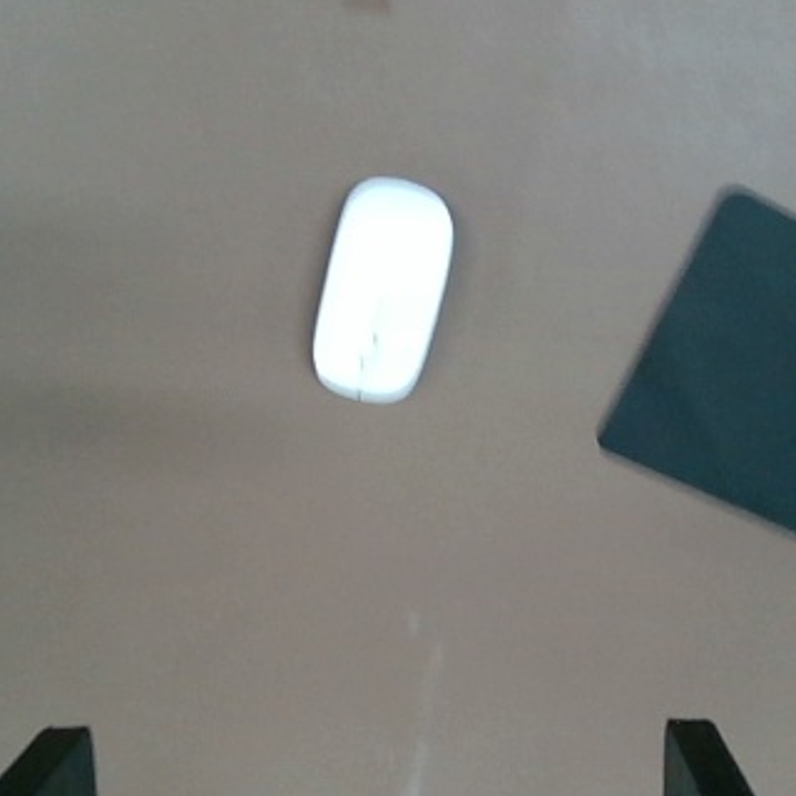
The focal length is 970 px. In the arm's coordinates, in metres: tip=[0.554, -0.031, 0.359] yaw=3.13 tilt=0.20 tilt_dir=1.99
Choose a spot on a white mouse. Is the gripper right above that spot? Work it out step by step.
White mouse: at (384, 284)
Spot straight below the gripper: (367, 321)
Offset right in the picture: about 0.009 m
Offset up in the picture: about 0.018 m
Picture right, in the arm's axes = (cos(yaw), sin(yaw)) = (cos(3.13), sin(3.13)) = (-1.000, 0.012)
Picture up, in the arm's axes = (-sin(yaw), cos(yaw)) = (-0.012, -1.000)
Move = offset right * picture right + offset up * picture up = 0.009 * (-1.000, 0.012) + 0.018 * (-0.012, -1.000) = (-0.009, -0.018) m
Goal = tip + move = (0.554, -0.031) + (-0.009, -0.018) = (0.545, -0.049) m
Length of the move = sqrt((-0.009)^2 + (-0.018)^2) = 0.02012 m
Lined up (within 0.02 m)? 0.02012 >= 0.02, so no
